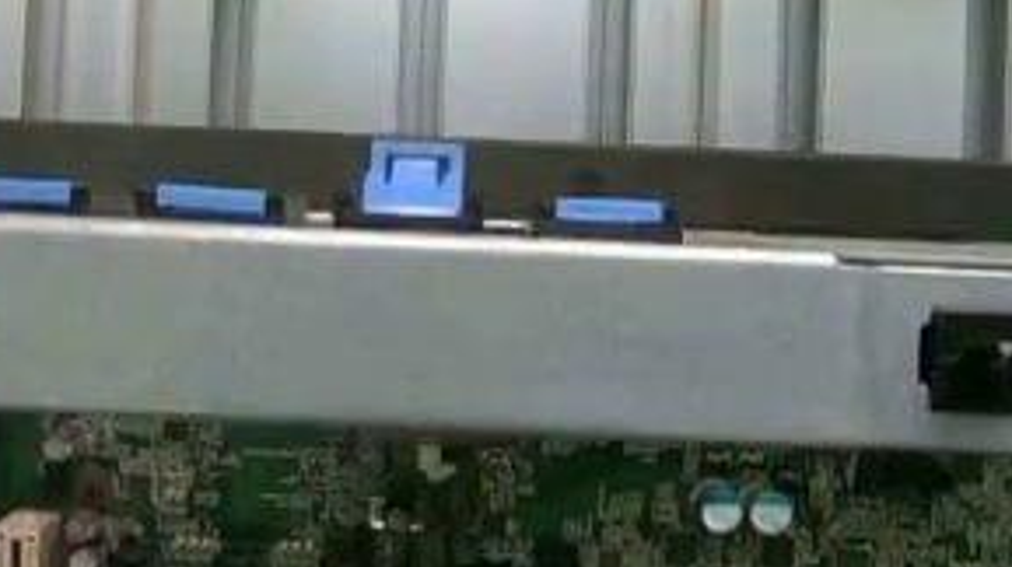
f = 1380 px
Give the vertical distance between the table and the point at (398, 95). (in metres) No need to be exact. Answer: The point at (398, 95) is 0.00 metres above the table.
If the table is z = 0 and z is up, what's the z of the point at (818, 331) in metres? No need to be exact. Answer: Relative to the table, the height of the point at (818, 331) is 0.17 metres.
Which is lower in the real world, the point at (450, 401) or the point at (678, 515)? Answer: The one that's lower is the point at (678, 515).
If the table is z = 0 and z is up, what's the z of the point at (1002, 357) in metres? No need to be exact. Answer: Measured up from the table, the point at (1002, 357) is at 0.17 metres.
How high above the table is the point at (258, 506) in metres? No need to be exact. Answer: Relative to the table, the height of the point at (258, 506) is 0.02 metres.
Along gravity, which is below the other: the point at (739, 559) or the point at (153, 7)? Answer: The one that's lower is the point at (153, 7).
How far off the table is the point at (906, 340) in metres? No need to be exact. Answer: Relative to the table, the height of the point at (906, 340) is 0.17 metres.
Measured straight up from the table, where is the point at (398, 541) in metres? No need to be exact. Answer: The point at (398, 541) is 0.02 metres above the table.
